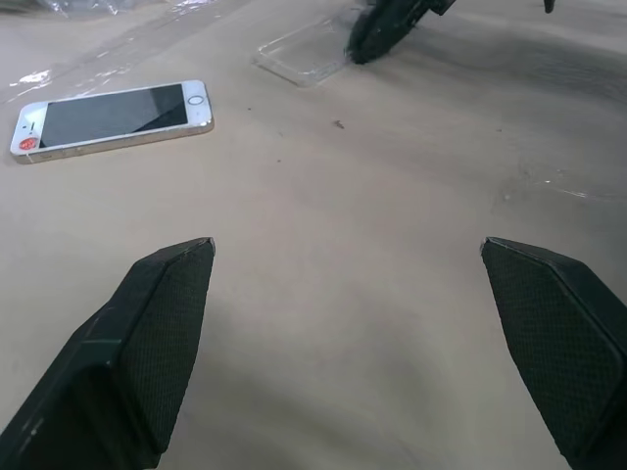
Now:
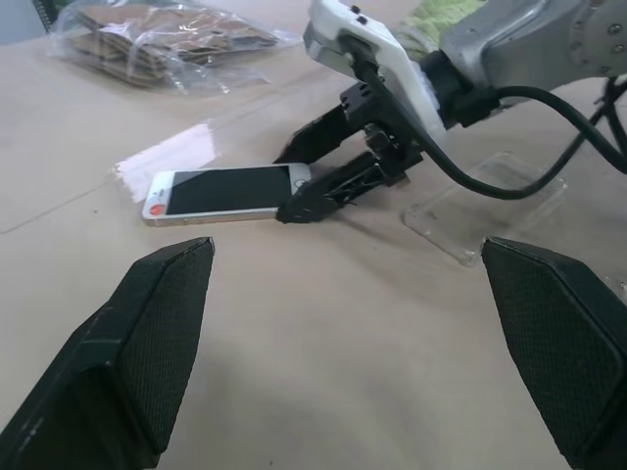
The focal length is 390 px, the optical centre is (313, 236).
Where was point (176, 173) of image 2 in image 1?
[51, 104]
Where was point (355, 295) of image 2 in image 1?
[256, 211]
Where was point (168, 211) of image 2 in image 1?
[41, 144]
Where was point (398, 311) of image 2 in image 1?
[302, 223]
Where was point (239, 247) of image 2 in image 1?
[128, 175]
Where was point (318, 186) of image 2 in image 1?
moved
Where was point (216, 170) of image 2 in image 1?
[102, 96]
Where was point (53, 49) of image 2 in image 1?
out of view
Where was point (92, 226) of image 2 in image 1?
out of view
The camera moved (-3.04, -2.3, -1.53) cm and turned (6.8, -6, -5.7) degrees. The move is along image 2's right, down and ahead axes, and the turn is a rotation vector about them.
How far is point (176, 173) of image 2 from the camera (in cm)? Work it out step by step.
In image 1: (51, 104)
Lens distortion: small
Without the rotation = (51, 104) rotated by (-6.8, 6, 5.7) degrees = (125, 139)
Shift in x = 125 - 176 = -51 px
Pixels from centre = 125 - 313 = -188 px
Depth = (focal length * move right - pixels from centre * move ahead) / shift = (390 * (-3.04) - (-188) * (-1.53)) / (-51) = (-1185.6 - 287.64) / (-51) = -1473.24 / (-51) = 28.9 cm
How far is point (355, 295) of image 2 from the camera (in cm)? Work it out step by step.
In image 1: (256, 211)
Lens distortion: small
Without the rotation = (256, 211) rotated by (-6.8, 6, 5.7) degrees = (298, 254)
Shift in x = 298 - 355 = -57 px
Pixels from centre = 298 - 313 = -15 px
Depth = (focal length * move right - pixels from centre * move ahead) / shift = (390 * (-3.04) - (-15) * (-1.53)) / (-57) = (-1185.6 - 22.95) / (-57) = -1208.55 / (-57) = 21.2 cm
